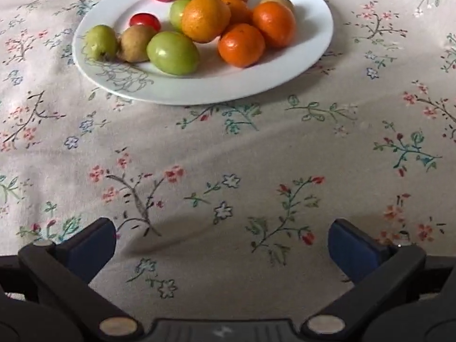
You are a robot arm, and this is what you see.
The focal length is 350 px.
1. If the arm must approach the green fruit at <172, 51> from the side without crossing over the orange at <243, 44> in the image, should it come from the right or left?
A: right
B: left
B: left
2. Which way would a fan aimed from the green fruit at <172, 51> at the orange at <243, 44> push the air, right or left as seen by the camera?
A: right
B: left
A: right
